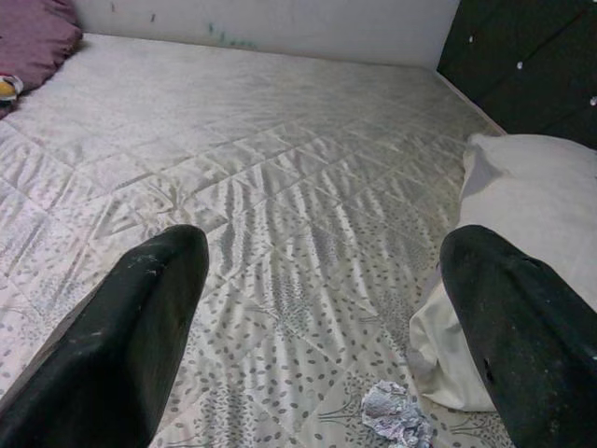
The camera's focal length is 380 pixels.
[request] Pixel 220,372 is how far from pixel 574,15? Give it in cm.
[reply] approx. 106.3 centimetres
[request] Tell me how far into the scene pixel 491,186 sits, measured from the camera. Give it in cm.
[reply] approx. 58.4 centimetres
[request] Which is more close to camera, pixel 144,261 or pixel 220,372?
[reply] pixel 144,261
[request] Quick check: how far is pixel 76,91 from pixel 252,400? Give it in cm.
[reply] approx. 83.1 centimetres
